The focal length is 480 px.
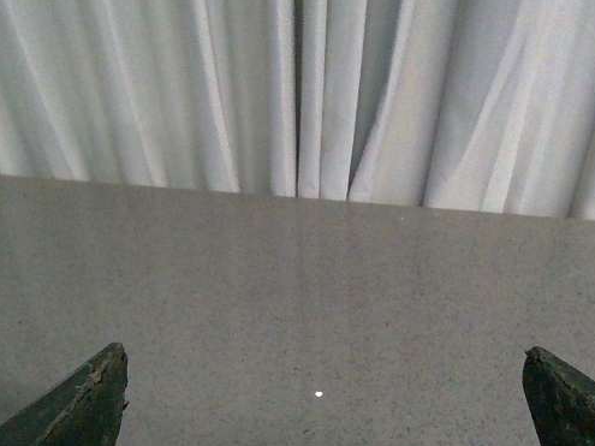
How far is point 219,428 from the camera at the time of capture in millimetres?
350

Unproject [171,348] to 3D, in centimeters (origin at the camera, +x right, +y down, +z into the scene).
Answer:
(-11.5, 11.4, 42.8)

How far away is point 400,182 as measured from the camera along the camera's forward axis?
67.2cm

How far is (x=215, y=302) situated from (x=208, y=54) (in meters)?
0.322

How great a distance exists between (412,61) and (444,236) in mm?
212

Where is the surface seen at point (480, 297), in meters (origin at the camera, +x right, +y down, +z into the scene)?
(0.187, 0.077, 0.489)

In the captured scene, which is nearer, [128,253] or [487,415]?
[487,415]

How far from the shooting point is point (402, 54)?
0.558m

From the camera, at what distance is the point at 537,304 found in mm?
475

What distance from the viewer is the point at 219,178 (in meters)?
0.721

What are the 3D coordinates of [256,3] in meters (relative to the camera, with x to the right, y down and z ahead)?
(-0.049, -0.264, 0.589)

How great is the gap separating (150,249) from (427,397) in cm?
36.7

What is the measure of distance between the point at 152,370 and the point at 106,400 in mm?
346

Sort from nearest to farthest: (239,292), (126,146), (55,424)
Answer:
(55,424) < (239,292) < (126,146)

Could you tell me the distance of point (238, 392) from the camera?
381mm

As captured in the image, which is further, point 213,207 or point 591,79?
point 213,207

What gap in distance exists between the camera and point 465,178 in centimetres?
61.6

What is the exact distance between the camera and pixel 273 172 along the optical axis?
696 millimetres

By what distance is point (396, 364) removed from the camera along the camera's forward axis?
1.333 ft

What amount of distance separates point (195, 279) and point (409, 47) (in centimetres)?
36.0

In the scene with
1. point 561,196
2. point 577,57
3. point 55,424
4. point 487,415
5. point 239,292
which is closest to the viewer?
point 55,424

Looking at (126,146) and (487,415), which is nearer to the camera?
(487,415)

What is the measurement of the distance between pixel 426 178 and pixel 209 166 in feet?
1.023
